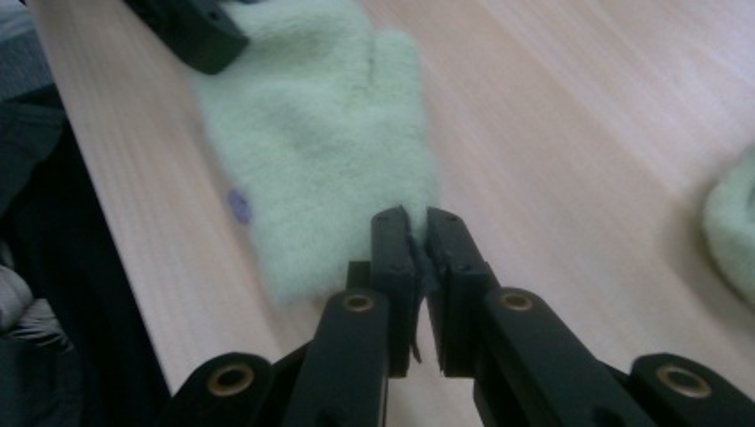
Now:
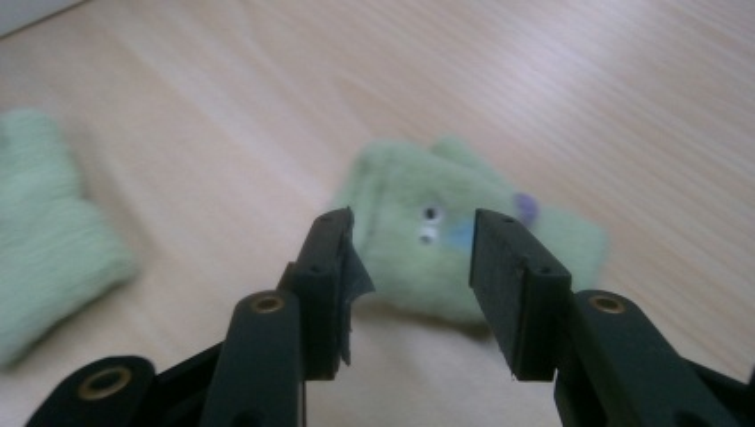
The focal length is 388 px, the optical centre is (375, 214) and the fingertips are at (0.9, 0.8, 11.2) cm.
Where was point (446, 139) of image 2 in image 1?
out of view
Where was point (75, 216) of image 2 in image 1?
[417, 160]
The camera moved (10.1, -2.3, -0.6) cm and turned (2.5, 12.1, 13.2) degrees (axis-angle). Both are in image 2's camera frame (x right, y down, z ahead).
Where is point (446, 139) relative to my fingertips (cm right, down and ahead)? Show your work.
In image 1: out of view, so can't triangulate
Depth by eye ≈ 19.2 cm
Right of the camera = (x - centre x) × depth / focal length = (446 - 375) × 19.2 / 388 = 3.5 cm
Down from the camera = (y - centre y) × depth / focal length = (139 - 214) × 19.2 / 388 = -3.7 cm
Offset = (right, down, depth) - fingertips = (3.5, -3.7, 19.2) - (0.9, 0.8, 11.2) = (2.6, -4.5, 8.0) cm
Would closing now pinch that exact spot? no
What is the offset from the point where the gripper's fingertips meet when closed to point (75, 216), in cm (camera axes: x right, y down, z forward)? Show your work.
In image 1: (417, 160)
Lens distortion: small
With the camera's turn undone = (417, 160) rotated by (-2.5, -12.1, -13.2) degrees = (324, 178)
Shift in x = 324 - 75 = 249 px
Pixels from centre = 324 - 375 = -51 px
Depth = (focal length × move right - pixels from centre × move ahead) / shift = (388 × 10.1 - (-51) × (-0.6)) / 249 = (3918.8 - 30.6) / 249 = 3888.2 / 249 = 15.6 cm
Right of the camera = (x - centre x) × depth / focal length = (75 - 375) × 15.6 / 388 = -12.1 cm
Down from the camera = (y - centre y) × depth / focal length = (216 - 214) × 15.6 / 388 = 0.1 cm
Offset = (right, down, depth) - fingertips = (-12.1, 0.1, 15.6) - (0.9, 0.8, 11.2) = (-13.0, -0.7, 4.4) cm
Would closing now pinch that exact spot? no
